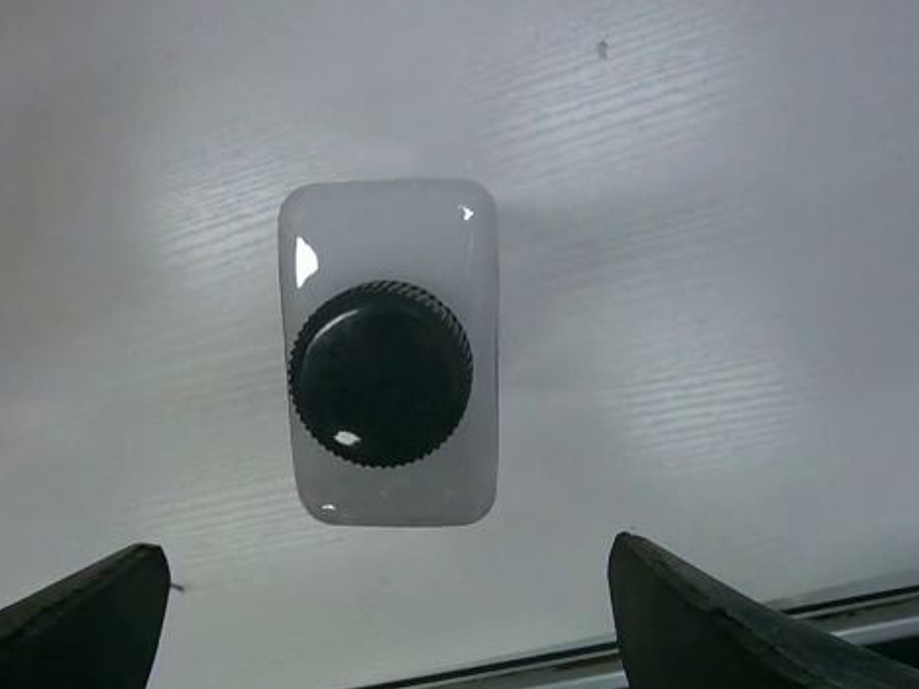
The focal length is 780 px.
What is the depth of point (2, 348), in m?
0.340
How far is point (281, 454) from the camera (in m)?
0.342
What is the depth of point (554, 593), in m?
0.348
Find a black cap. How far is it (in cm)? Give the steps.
Pixel: (381, 352)
Edge pixels: (380, 281), (380, 466)
Span in the image = 466 - 281 = 185 px
Physical span ~ 3.5 cm
Distance = focal length * physical span / span in the image = 780 * 3.5 / 185 = 14.8 cm
